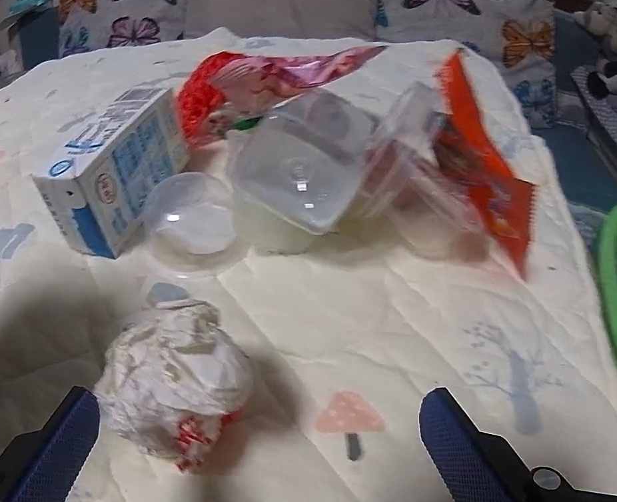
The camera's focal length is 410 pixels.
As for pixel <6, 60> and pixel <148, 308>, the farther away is pixel <6, 60>.
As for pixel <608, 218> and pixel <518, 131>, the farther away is pixel <518, 131>.
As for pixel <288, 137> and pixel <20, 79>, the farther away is pixel <20, 79>.
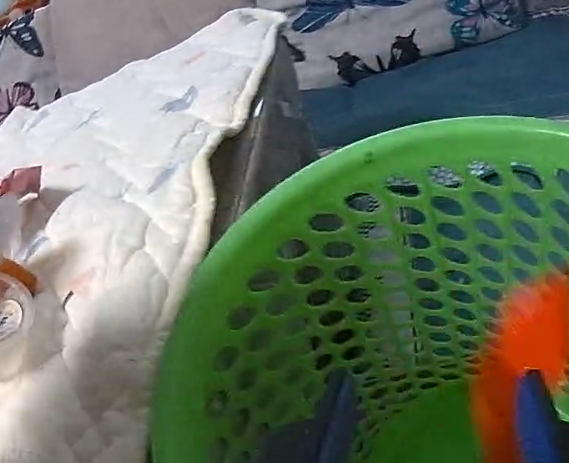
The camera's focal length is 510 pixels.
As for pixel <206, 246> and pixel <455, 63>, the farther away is pixel <455, 63>.
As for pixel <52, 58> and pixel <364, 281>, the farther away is pixel <52, 58>.
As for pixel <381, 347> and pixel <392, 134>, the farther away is pixel <381, 347>.
